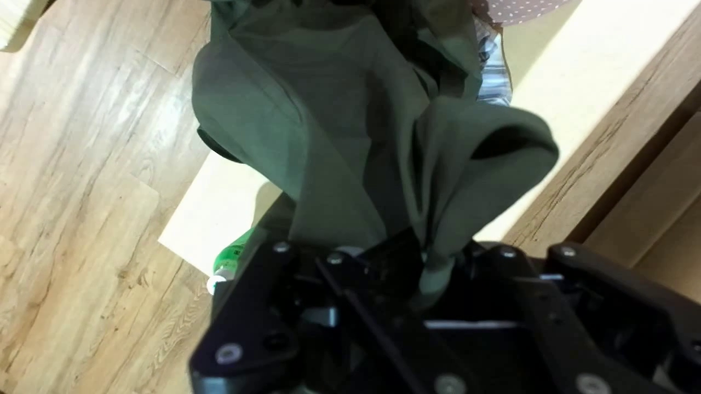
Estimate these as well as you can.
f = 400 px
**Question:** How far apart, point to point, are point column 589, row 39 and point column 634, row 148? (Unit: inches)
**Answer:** 22.9 inches

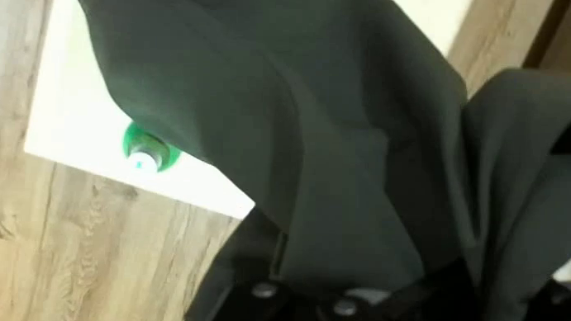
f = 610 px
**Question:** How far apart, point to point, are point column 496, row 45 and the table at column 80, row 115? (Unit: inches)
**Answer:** 33.6 inches

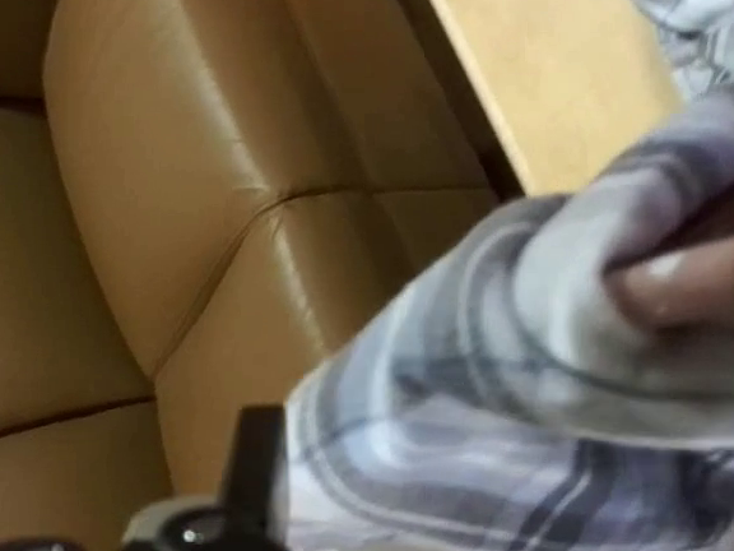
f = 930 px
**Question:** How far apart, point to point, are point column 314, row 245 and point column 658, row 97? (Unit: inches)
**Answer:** 18.7 inches

